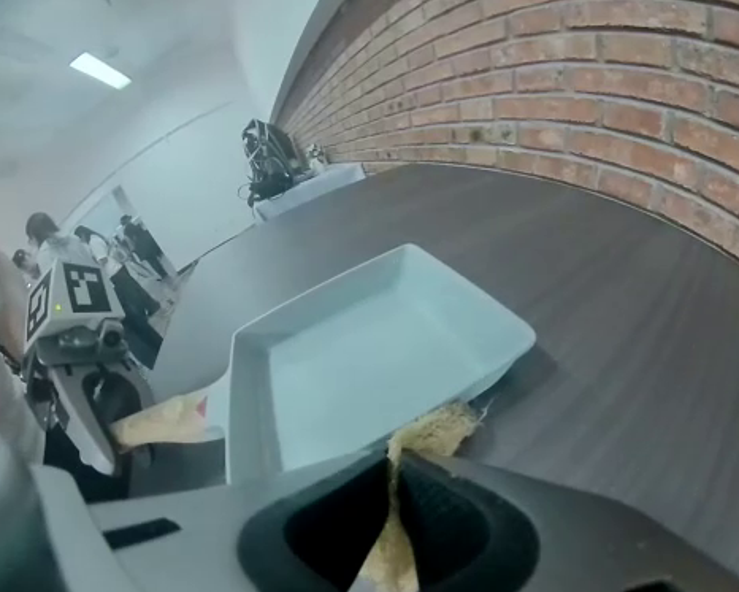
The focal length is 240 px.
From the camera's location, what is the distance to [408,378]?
6.42 inches

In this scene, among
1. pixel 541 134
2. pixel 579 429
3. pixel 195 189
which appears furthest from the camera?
pixel 195 189

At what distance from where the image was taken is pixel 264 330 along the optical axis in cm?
23.8

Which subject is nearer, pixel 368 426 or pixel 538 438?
pixel 538 438

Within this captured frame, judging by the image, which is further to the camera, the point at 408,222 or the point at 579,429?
the point at 408,222

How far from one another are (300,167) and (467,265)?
150.9cm

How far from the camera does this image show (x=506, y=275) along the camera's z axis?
0.218 metres

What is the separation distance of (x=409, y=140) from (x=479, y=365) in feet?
2.874

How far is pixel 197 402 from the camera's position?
0.523ft

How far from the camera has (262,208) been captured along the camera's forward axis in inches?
45.66

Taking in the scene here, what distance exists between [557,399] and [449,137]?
730mm

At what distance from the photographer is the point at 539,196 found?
35.7 centimetres

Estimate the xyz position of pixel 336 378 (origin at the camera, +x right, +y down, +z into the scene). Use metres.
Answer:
(-0.027, 0.065, 0.183)

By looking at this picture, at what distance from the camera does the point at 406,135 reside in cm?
79.2

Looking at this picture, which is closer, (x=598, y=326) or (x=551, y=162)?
(x=598, y=326)

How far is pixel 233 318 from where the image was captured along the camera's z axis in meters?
0.318

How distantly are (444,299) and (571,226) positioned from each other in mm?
240

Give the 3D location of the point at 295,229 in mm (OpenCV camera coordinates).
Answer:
(-169, -154, 545)

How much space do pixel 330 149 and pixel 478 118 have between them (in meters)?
1.325

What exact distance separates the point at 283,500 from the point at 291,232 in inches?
21.50

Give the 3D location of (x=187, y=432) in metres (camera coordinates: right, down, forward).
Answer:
(-0.143, 0.098, 0.144)

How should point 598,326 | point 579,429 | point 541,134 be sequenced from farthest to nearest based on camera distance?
point 541,134
point 598,326
point 579,429

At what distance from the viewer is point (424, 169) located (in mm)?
691
